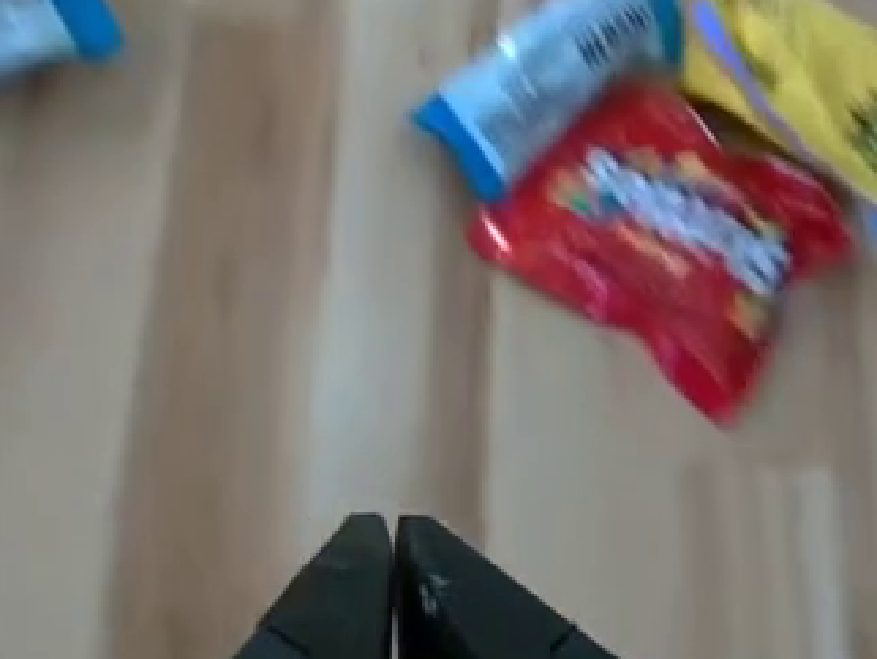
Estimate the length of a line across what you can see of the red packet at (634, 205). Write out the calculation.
True span ≈ 7.0 cm
Endpoints: (554, 148), (778, 308)
Span in the image = √((778 - 554)² + (308 - 148)²) = 275 px
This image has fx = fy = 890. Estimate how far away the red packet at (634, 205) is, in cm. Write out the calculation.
Depth = focal length × true span / span in the image = 890 × 7.0 / 275 = 22.7 cm
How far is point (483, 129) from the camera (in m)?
0.23
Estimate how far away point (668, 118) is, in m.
0.23
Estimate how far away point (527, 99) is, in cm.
22.8
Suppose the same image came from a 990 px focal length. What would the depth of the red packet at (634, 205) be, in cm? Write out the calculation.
Depth = focal length × true span / span in the image = 990 × 7.0 / 275 = 25.2 cm
